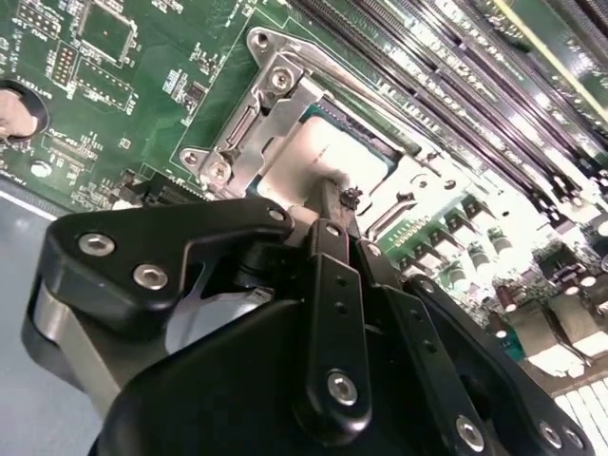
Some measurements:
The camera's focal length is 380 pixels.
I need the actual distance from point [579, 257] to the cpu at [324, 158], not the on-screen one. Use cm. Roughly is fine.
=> 14cm
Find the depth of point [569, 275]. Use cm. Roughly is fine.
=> 17cm
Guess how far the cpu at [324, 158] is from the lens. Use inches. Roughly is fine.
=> 6in
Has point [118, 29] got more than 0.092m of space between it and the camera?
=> Yes
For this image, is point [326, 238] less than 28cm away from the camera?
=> Yes
